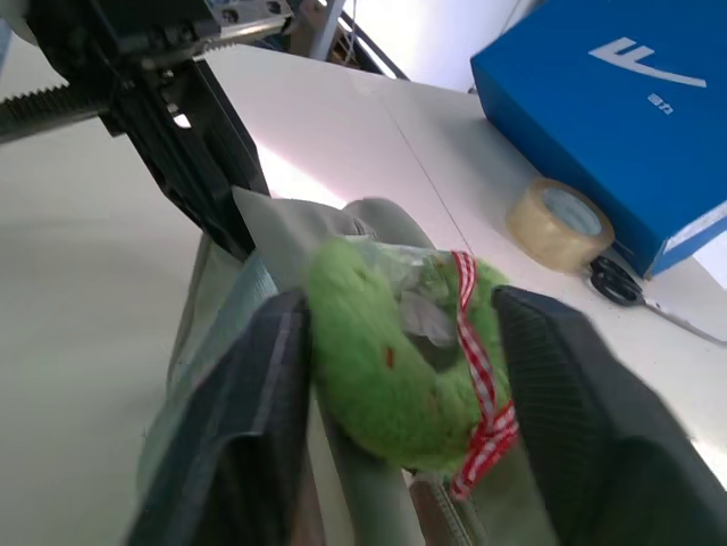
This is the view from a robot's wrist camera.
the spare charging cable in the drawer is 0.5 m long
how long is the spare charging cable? it's 0.5 m long.
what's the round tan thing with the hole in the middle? it's a roll of packing tape.
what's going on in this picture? a gripper's dark fingers are around a fuzzy green plush thing with a checked ribbon, above a greyish fabric item on a white table, with another robot arm and a few supplies nearby.
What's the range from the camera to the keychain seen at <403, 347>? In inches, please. 3.6 inches.
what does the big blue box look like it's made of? it looks like cardboard.
